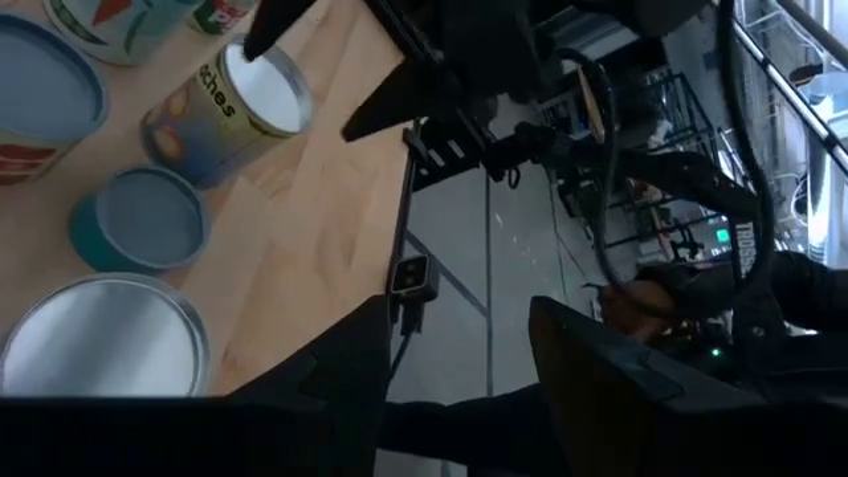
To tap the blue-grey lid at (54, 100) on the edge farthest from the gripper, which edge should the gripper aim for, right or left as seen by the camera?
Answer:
left
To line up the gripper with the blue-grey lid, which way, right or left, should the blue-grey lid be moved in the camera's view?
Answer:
right
